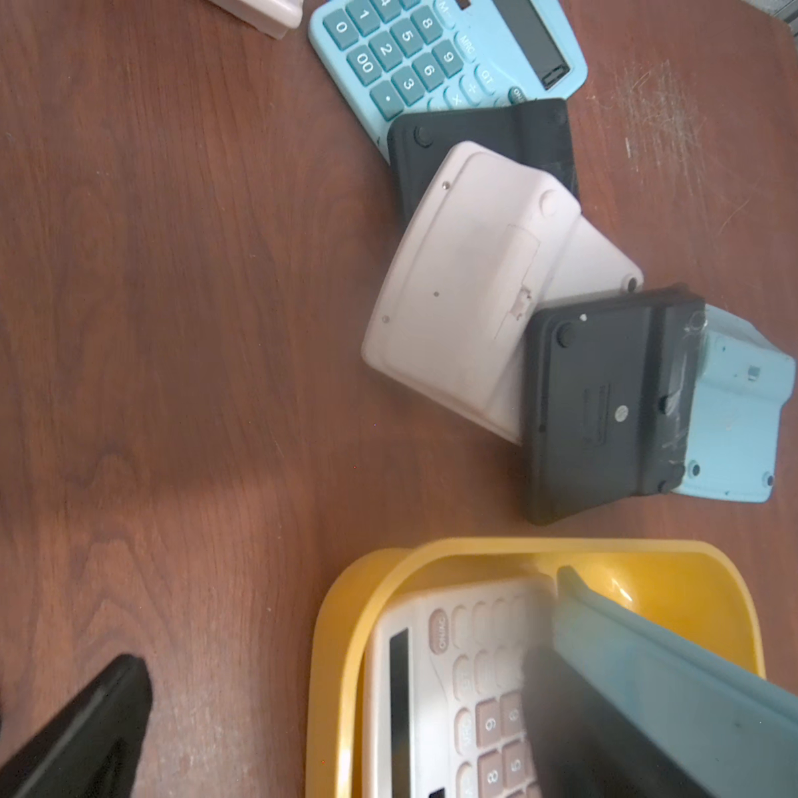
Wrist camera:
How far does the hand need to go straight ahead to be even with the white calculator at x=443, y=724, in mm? approx. 47 millimetres
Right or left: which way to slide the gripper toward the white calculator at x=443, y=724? right
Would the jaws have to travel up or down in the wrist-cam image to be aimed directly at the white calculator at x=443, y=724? down
